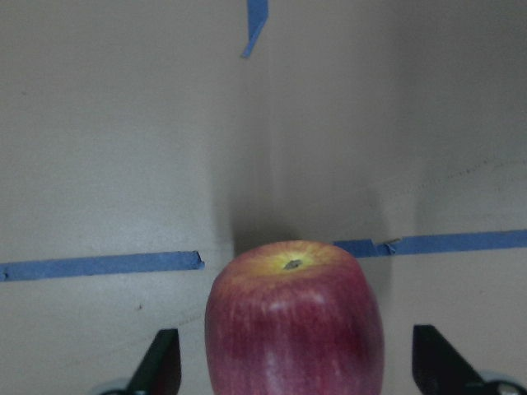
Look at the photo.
Q1. The apple: how do the jaws need to move on all three axes to get there (millimeters)? Just the number. Count right and up and forward as positive.
A1. -2, 16, -24

